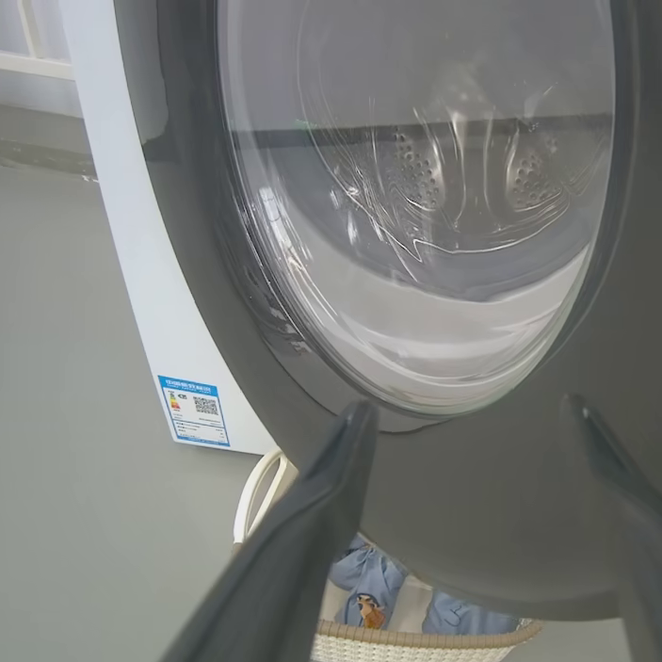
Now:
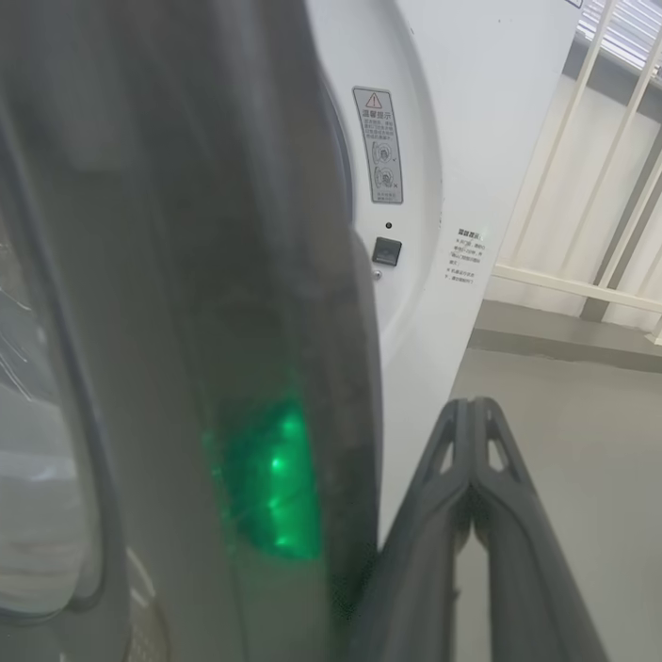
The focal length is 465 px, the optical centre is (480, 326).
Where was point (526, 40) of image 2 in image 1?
out of view
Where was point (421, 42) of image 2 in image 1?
out of view
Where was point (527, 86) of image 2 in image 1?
out of view
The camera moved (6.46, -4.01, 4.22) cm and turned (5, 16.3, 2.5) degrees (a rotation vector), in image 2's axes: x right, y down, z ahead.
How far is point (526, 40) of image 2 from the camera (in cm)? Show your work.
In image 1: out of view, so can't triangulate
Depth ~ 30.2 cm
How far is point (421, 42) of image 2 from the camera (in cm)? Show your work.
In image 1: out of view, so can't triangulate
Depth ~ 29.8 cm
